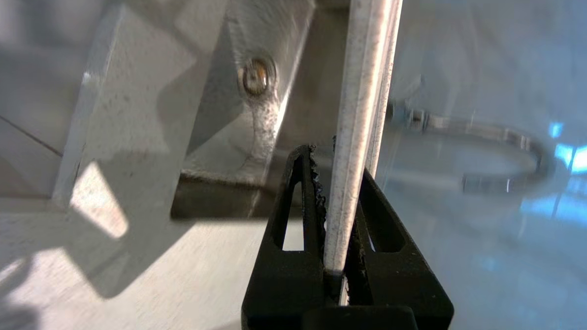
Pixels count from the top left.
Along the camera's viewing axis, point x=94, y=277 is 29 cm out.
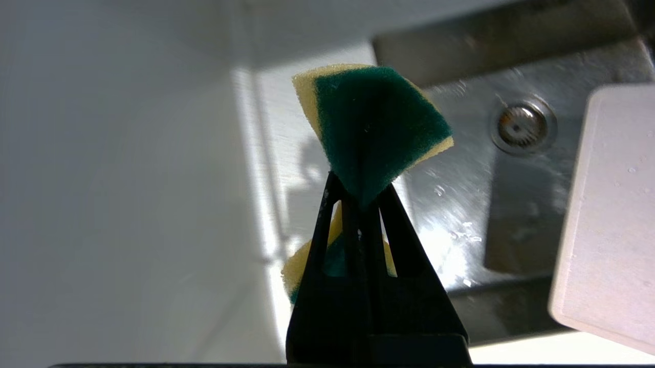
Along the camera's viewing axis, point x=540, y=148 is 60 cm out.
